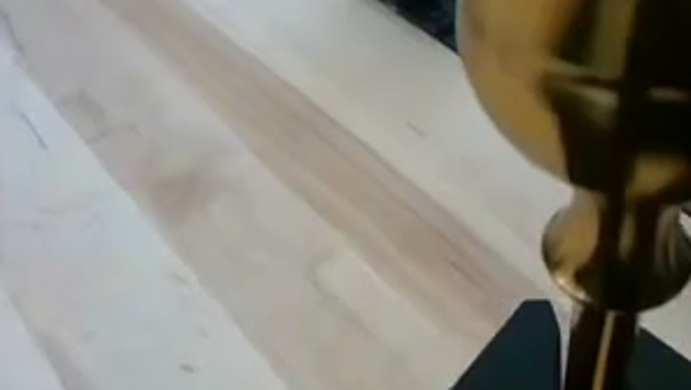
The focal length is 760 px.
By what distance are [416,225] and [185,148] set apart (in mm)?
94

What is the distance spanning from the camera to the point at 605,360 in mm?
74

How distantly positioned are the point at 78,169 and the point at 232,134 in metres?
0.054

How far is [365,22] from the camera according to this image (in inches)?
13.66

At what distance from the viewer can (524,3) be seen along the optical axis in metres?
0.061

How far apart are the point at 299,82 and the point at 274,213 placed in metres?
0.072

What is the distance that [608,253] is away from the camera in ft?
0.224

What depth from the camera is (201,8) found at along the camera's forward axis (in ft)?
1.189

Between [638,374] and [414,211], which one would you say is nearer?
[638,374]

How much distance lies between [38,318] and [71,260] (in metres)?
0.022

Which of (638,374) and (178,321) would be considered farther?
(178,321)

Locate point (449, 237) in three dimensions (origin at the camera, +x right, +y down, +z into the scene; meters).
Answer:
(0.036, 0.014, 0.256)

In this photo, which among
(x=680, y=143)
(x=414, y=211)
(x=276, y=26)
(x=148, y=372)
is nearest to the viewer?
(x=680, y=143)

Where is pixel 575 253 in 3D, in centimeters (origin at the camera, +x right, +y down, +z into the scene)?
(2.2, 0.6, 7.1)

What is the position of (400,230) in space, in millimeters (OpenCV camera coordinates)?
(19, 12, 261)

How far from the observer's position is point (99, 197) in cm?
28.3

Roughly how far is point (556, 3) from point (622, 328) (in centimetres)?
3.4

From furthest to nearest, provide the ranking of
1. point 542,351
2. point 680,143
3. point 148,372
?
point 148,372
point 542,351
point 680,143

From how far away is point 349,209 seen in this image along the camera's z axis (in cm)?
26.9

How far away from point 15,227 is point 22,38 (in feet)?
0.370

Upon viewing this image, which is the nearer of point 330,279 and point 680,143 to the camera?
point 680,143

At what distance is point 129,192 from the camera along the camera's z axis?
282mm

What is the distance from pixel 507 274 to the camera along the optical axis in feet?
0.798
